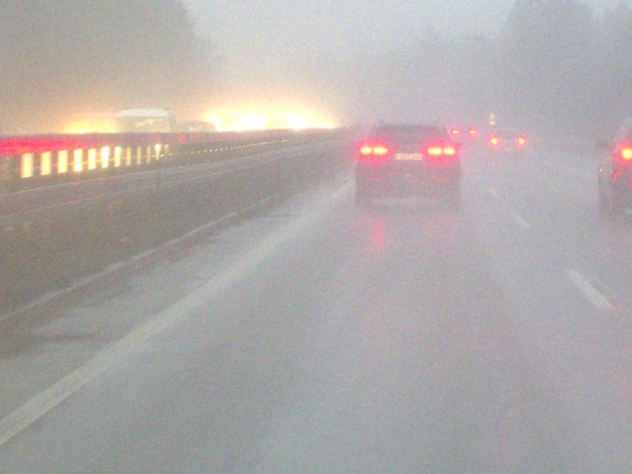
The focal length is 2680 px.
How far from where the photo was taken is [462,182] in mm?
45989

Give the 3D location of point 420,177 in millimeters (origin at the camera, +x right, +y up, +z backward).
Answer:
(1782, 1018, -46046)

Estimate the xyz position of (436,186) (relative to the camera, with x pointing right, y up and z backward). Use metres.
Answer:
(2.07, 0.86, -46.07)

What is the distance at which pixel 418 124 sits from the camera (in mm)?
46029

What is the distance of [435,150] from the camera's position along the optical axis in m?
46.0

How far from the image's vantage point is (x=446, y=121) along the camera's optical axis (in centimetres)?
4619

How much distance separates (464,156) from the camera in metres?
45.9

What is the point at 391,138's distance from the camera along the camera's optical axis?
46.1 m

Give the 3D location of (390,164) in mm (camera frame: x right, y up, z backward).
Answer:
(1273, 1244, -46082)

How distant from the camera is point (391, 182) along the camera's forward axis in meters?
46.1

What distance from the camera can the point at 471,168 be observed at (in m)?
45.9

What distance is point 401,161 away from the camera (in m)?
46.1

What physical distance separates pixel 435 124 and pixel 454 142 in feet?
1.46
